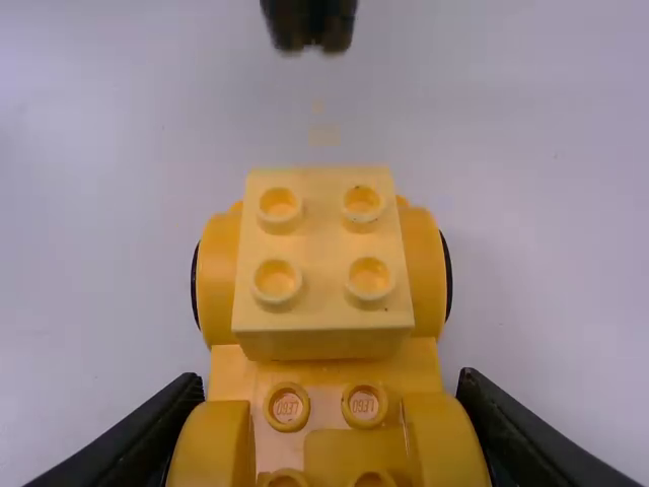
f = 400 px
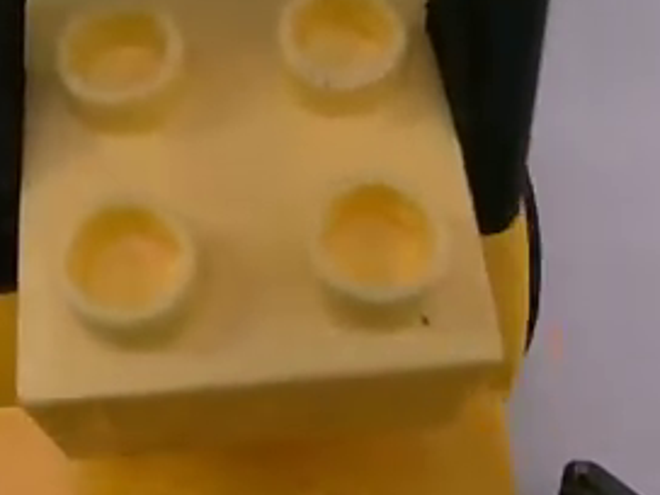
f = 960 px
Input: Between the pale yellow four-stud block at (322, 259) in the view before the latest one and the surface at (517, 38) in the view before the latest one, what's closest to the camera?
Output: the pale yellow four-stud block at (322, 259) in the view before the latest one
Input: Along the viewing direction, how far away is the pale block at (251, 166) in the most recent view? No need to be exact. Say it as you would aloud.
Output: seven centimetres
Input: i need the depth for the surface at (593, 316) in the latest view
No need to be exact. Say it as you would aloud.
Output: twelve centimetres
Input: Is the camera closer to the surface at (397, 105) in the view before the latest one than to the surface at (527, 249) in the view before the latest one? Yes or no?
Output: no
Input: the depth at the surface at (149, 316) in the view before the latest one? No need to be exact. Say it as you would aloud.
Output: twelve centimetres
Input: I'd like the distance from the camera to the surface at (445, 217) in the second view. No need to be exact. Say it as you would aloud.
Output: seven centimetres
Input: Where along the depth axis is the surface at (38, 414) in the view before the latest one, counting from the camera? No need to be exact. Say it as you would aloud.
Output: eleven centimetres
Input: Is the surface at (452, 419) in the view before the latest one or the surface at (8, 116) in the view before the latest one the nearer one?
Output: the surface at (452, 419) in the view before the latest one
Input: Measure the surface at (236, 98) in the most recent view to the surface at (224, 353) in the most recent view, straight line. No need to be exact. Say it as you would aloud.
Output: two centimetres
